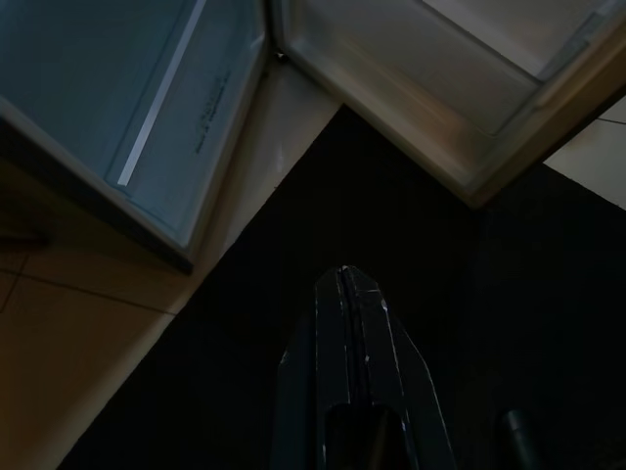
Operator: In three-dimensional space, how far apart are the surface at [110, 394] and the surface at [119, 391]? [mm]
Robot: 18 millimeters
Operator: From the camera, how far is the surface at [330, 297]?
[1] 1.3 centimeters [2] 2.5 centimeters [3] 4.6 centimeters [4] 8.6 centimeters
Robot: 4
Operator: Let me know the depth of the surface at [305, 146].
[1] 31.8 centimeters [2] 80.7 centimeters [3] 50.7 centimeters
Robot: 2
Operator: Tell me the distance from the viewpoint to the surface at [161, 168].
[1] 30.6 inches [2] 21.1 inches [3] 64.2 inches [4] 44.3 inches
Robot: 2
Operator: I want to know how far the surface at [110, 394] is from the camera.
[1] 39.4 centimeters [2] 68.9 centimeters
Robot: 2
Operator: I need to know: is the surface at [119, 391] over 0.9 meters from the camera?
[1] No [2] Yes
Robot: 1
